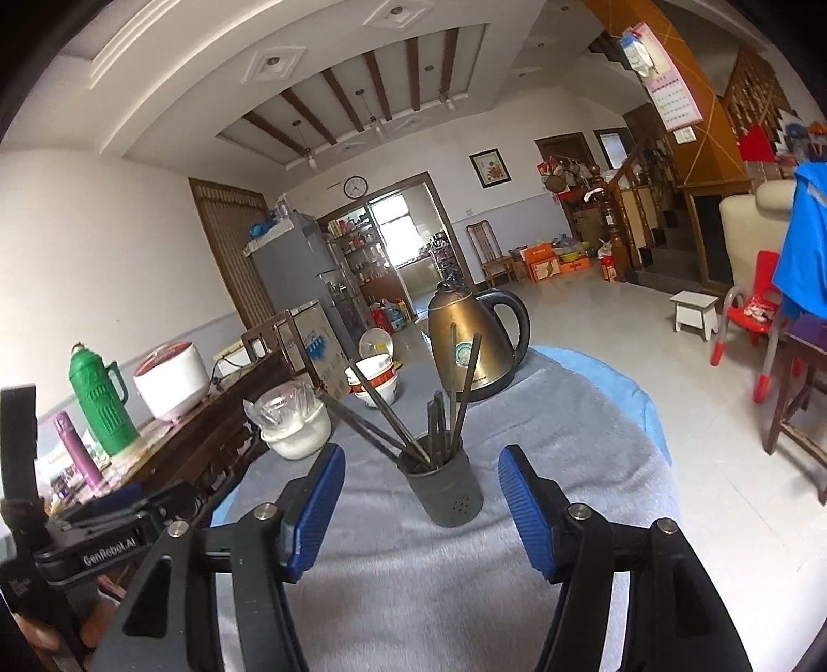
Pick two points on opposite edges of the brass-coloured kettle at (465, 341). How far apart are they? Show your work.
Real size ~ 20.5 cm
Opposite edges: (429, 336), (526, 351)
Apparent size = sqrt((526 - 429)**2 + (351 - 336)**2) = 98 px
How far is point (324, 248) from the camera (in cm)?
337.0
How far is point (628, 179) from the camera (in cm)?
221.0
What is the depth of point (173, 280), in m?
1.74
